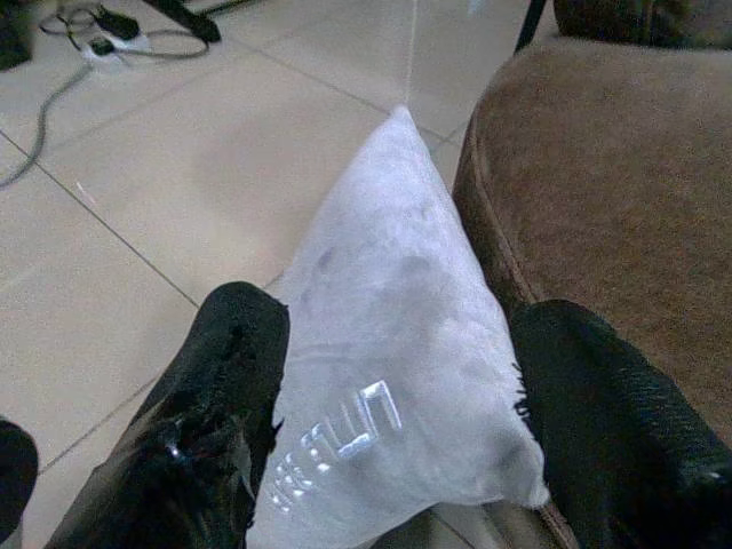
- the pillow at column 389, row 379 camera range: 8.6 inches
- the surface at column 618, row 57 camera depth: 13.4 inches
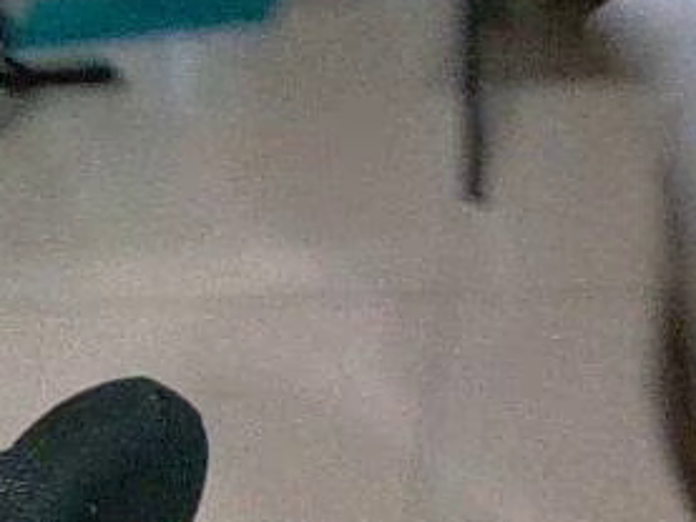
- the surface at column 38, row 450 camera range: 3.1 inches
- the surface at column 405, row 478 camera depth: 32.9 inches
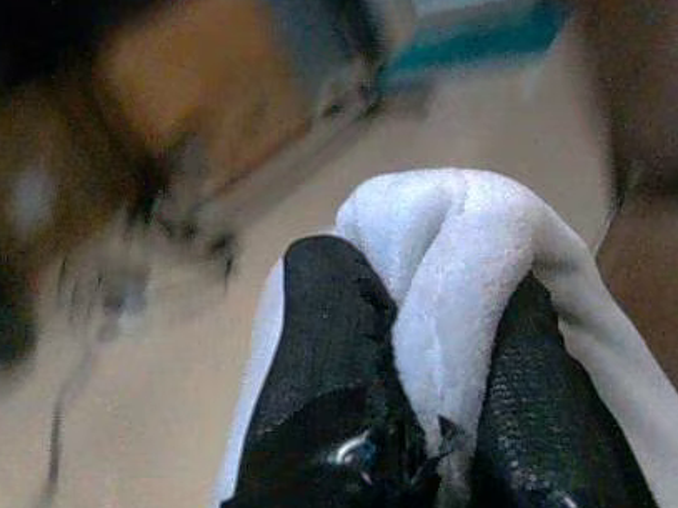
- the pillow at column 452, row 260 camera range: 2.7 inches
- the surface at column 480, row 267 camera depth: 2.6 inches
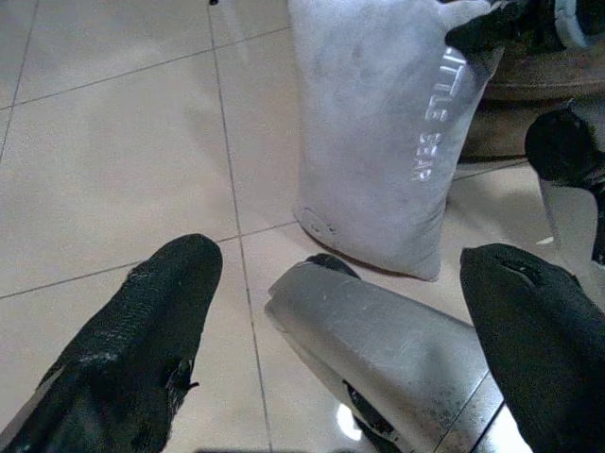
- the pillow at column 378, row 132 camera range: 17.7 inches
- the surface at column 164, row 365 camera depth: 2.7 inches
